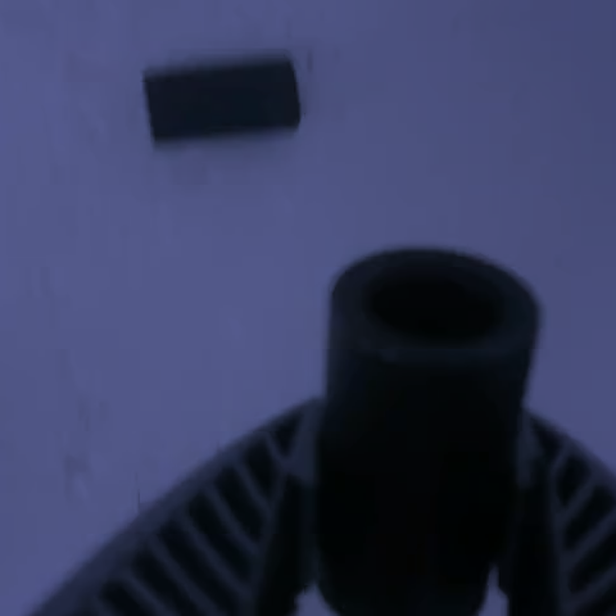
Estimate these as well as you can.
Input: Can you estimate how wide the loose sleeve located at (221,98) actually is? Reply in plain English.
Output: For the loose sleeve located at (221,98), the width is 31 millimetres.
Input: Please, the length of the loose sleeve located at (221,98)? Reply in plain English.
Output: End to end, the loose sleeve located at (221,98) spans about 68 millimetres.
